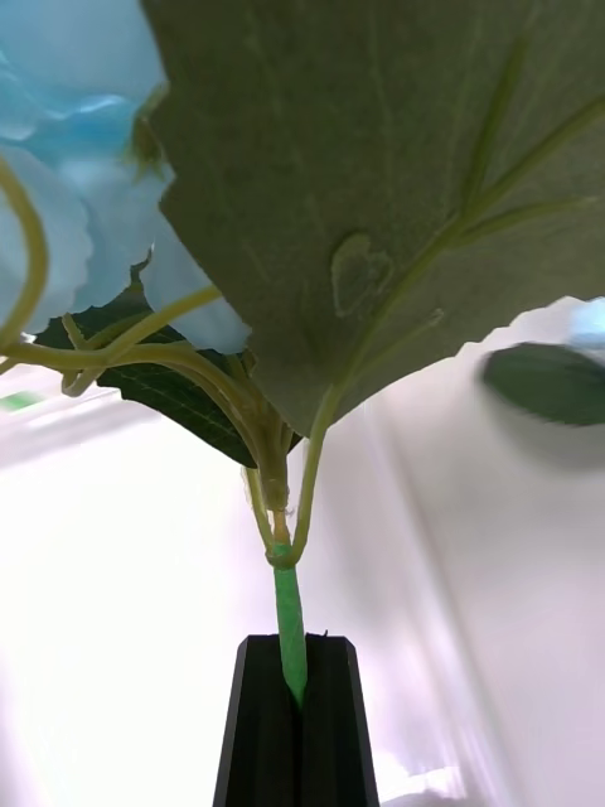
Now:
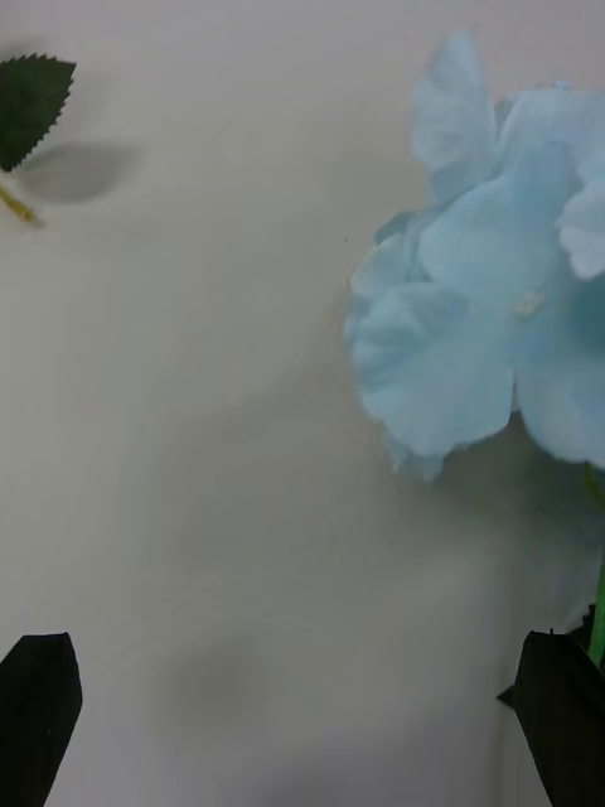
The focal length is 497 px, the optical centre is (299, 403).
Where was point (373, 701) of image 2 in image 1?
out of view
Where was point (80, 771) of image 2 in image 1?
[536, 453]
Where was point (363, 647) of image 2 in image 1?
out of view
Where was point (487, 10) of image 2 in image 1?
out of view
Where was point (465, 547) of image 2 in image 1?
out of view
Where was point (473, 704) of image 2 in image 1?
out of view
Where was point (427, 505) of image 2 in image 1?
out of view
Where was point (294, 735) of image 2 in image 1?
out of view
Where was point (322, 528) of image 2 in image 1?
out of view
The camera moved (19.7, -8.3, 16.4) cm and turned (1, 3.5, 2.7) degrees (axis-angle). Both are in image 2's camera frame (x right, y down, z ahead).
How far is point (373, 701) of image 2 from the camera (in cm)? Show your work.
Same point in image 1: out of view, so can't triangulate
Depth by eye ≈ 15.8 cm
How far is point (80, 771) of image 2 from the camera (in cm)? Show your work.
Same point in image 1: (536, 453)
Lens distortion: small
Corrected for the turn = (536, 453) rotated by (-1, -3.5, -2.7) degrees = (502, 450)
Disparity in x = 502 − 80 = 422 px
Pixels from centre = 502 − 299 = 203 px
Depth = (focal length × move right − pixels from centre × move ahead) ÷ disparity = (497 × 19.7 − 203 × 16.4) ÷ 422 = (9790.9 − 3329.2) ÷ 422 = 6461.7 ÷ 422 = 15.3 cm
